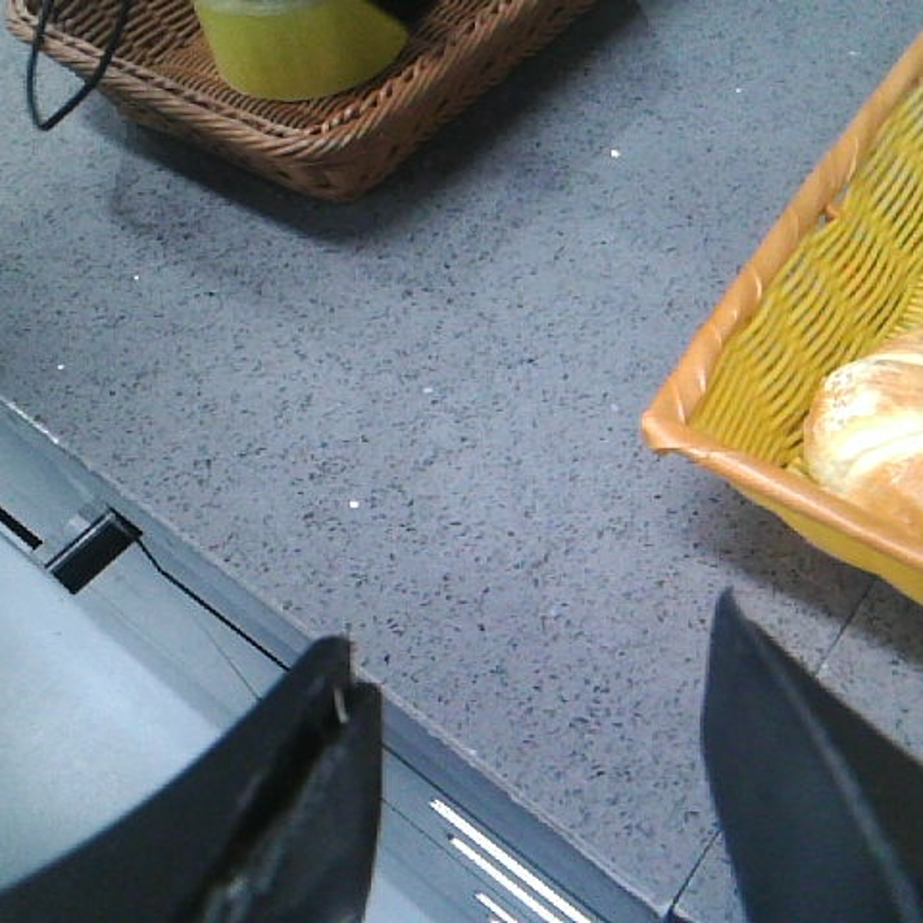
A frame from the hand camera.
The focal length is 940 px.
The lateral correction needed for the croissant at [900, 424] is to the right.
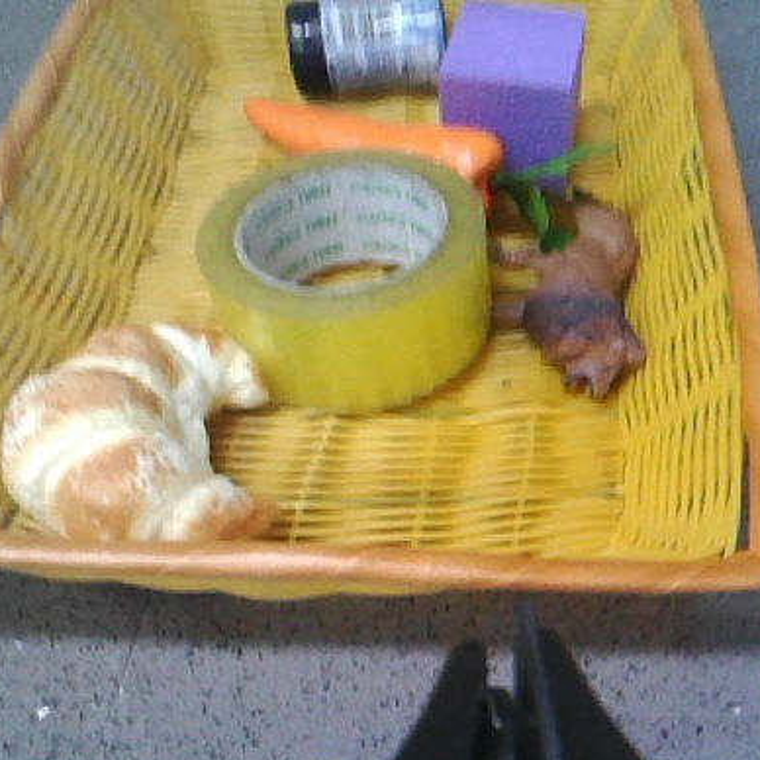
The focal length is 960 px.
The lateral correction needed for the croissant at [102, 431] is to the left.
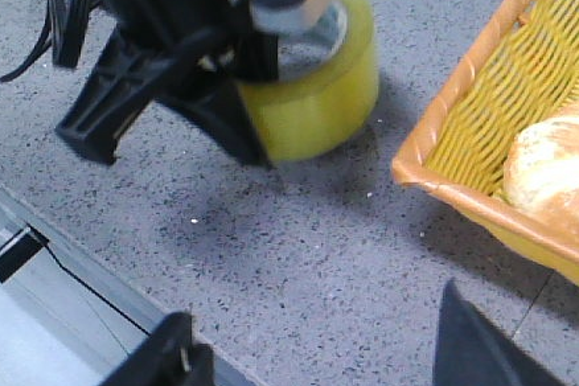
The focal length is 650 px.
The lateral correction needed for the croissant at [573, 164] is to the right.
